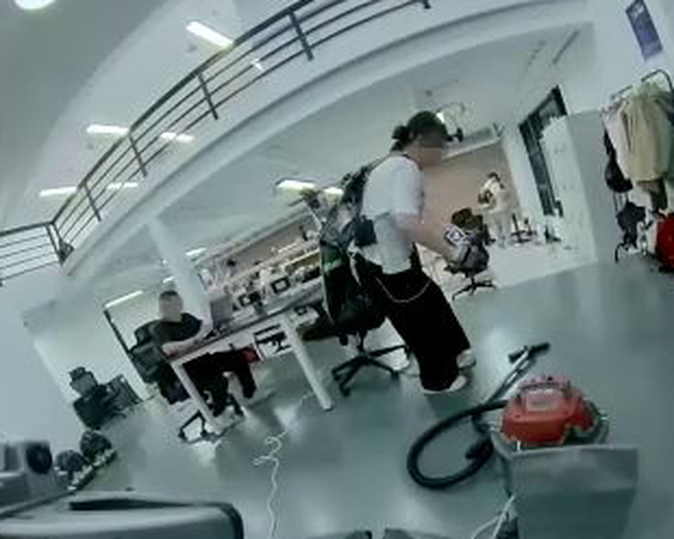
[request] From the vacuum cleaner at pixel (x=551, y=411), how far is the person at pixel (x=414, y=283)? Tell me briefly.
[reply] Just about 3.5 feet.
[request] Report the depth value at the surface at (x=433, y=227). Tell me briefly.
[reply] The camera is 5.0 feet from the surface at (x=433, y=227).
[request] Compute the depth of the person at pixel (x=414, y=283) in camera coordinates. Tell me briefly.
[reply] 5.5 feet, roughly.
